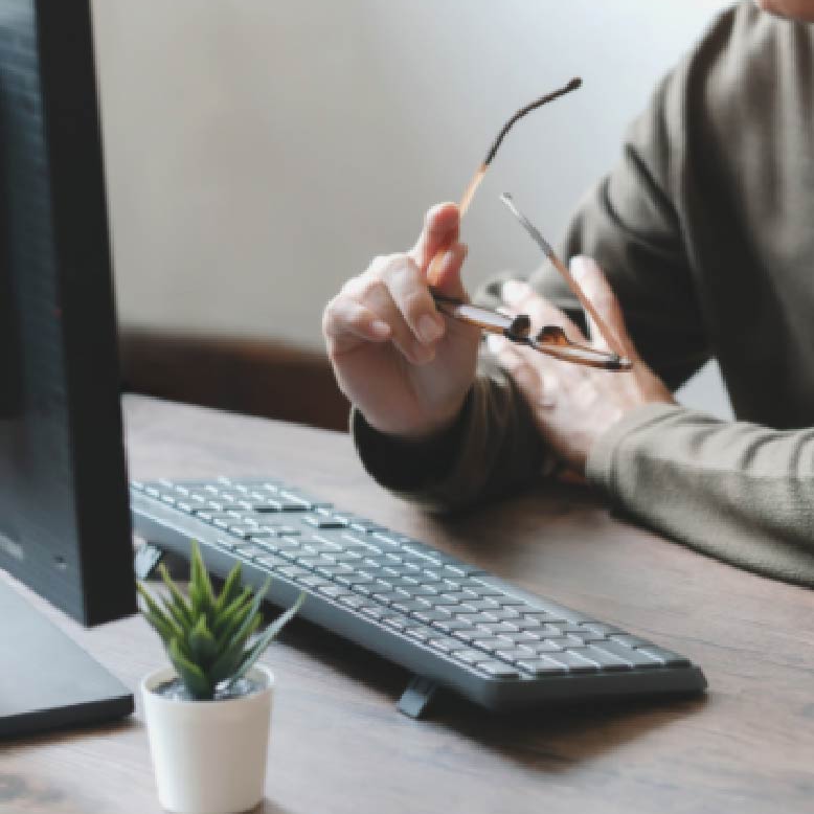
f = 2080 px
Input: What's the length of the vector from the keyboard at column 407, row 598 to the white ceramic pot at column 208, row 748 in millimetres? Roughly is fine.
Output: 204
Input: For this image, determine the depth of the keyboard at column 407, row 598. Use millimetres. Roughly is fine.
Output: 1068
Input: How far away does the eyeglasses at column 522, row 323 sit from the point where this was shot in millimetres? Roughly is fine.
Output: 1164
